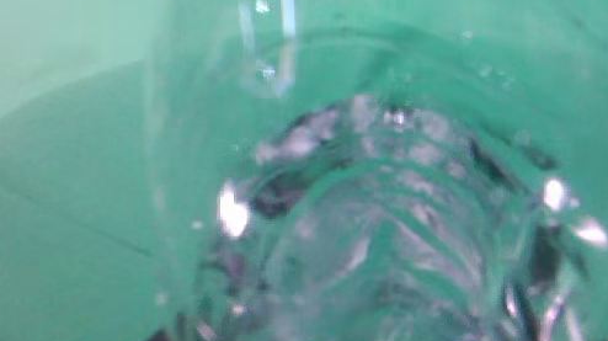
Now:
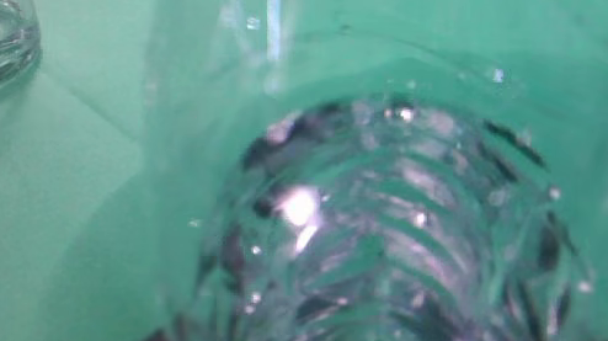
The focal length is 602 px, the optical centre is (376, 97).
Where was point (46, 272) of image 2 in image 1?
out of view
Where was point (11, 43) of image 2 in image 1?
out of view
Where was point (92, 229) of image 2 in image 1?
out of view
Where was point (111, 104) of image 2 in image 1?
out of view
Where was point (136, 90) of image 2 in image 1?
out of view
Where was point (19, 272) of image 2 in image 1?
out of view
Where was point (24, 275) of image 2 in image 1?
out of view
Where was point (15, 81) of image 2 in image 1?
out of view
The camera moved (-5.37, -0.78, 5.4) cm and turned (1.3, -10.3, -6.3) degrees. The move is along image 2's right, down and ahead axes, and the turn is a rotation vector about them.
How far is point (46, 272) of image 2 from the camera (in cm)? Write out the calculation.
In image 1: out of view, so can't triangulate
Estimated depth ~ 20.3 cm
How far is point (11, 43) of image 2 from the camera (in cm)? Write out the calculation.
In image 1: out of view, so can't triangulate
Estimated depth ~ 28.5 cm
